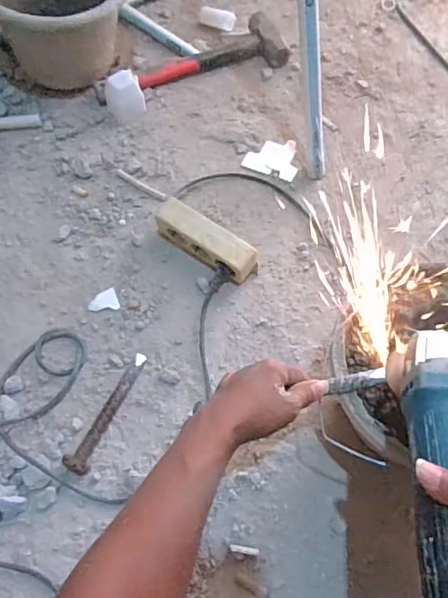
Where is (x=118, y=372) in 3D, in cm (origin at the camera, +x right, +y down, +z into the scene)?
(-14.5, 10.1, 66.9)

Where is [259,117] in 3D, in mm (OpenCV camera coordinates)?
(64, -327, 912)

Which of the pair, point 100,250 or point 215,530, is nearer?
point 215,530

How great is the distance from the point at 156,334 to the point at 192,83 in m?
0.532

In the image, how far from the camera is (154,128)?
0.891 m

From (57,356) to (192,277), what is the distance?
0.740 ft

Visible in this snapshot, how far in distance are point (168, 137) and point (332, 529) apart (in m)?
0.675

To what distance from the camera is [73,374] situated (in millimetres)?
667

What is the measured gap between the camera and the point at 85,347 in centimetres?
68.3

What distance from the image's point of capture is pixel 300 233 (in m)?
0.784

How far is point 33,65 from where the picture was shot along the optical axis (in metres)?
0.885

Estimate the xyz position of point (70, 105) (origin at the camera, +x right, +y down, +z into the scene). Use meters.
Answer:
(-0.281, -0.352, 0.912)

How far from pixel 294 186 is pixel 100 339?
0.404 m

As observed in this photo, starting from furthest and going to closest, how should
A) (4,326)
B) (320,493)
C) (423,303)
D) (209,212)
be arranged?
1. (209,212)
2. (4,326)
3. (320,493)
4. (423,303)

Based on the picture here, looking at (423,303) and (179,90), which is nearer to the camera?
(423,303)

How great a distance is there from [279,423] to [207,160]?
0.553 m

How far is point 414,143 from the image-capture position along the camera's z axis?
905 mm

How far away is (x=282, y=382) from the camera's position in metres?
0.465

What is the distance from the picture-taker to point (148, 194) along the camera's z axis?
814mm

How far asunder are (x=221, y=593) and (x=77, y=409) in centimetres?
28.6

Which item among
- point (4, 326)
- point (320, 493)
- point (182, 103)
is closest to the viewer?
point (320, 493)

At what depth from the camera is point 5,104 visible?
0.921m

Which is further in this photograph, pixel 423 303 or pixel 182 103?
pixel 182 103
